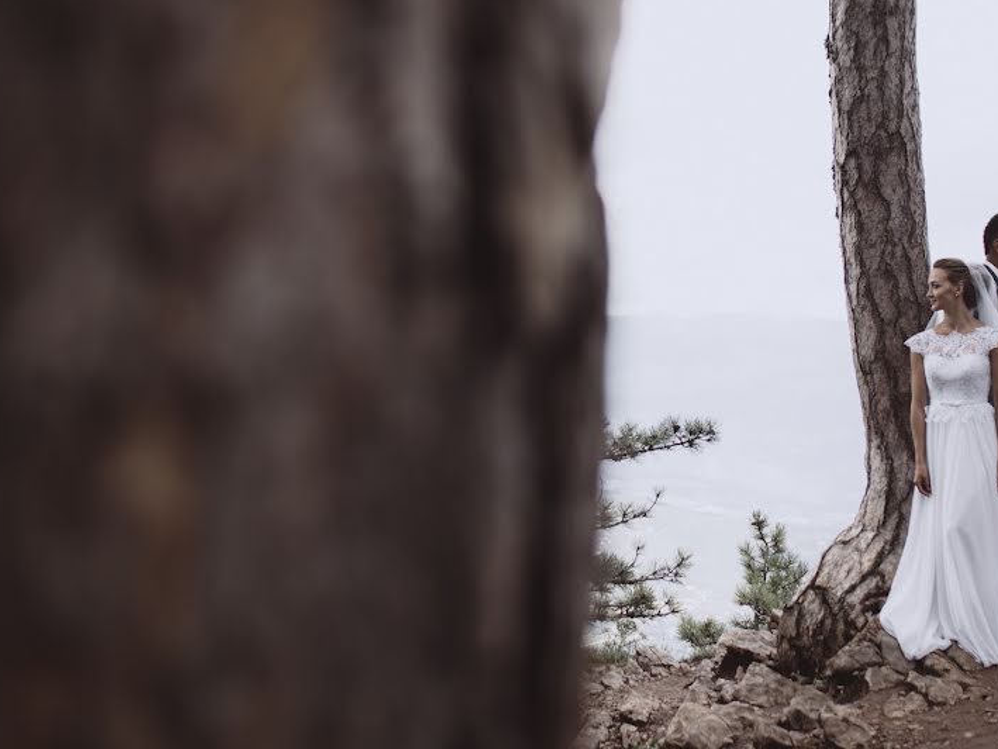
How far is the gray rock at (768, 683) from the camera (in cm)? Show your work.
Opposite edges: (740, 678), (788, 702)
Actual span ≈ 28.9 cm
Apparent span = sqrt((788 - 740)^2 + (702 - 678)^2) = 54 px
Focal length ≈ 920 px
Depth = focal length * actual span / apparent span = 920 * 28.9 / 54 = 492.4 cm
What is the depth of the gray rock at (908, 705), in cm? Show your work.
Opposite edges: (882, 710), (926, 702)
Actual span ≈ 21.4 cm
Apparent span = sqrt((926 - 882)^2 + (710 - 702)^2) = 45 px
Depth = focal length * actual span / apparent span = 920 * 21.4 / 45 = 437.5 cm
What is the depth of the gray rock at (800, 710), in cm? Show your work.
Opposite edges: (809, 687), (790, 729)
Actual span ≈ 21.1 cm
Apparent span = sqrt((809 - 790)^2 + (729 - 687)^2) = 46 px
Depth = focal length * actual span / apparent span = 920 * 21.1 / 46 = 422.0 cm
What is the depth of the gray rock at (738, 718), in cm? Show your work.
Opposite edges: (713, 705), (761, 725)
Actual span ≈ 24.0 cm
Apparent span = sqrt((761 - 713)^2 + (725 - 705)^2) = 52 px
Depth = focal length * actual span / apparent span = 920 * 24.0 / 52 = 424.6 cm
